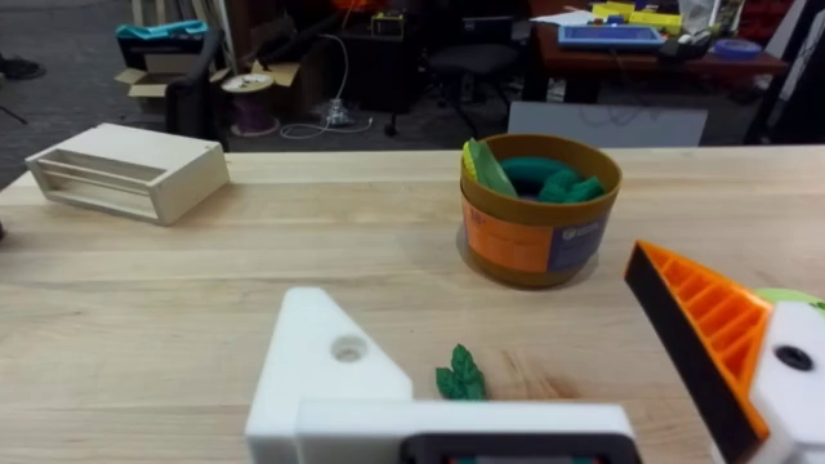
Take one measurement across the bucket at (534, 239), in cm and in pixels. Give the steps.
Real span ≈ 12.1 cm
Edge pixels: (463, 207), (608, 214)
Span in the image = sqrt((608 - 463)^2 + (214 - 207)^2) = 145 px
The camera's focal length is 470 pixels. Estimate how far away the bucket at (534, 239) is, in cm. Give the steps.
Distance from the camera = focal length * real span / span in the image = 470 * 12.1 / 145 = 39.2 cm
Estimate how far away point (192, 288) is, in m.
0.439
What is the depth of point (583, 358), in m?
0.365
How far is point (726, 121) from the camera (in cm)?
286.8
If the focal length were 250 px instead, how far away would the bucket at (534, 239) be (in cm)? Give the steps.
Distance from the camera = focal length * real span / span in the image = 250 * 12.1 / 145 = 20.9 cm
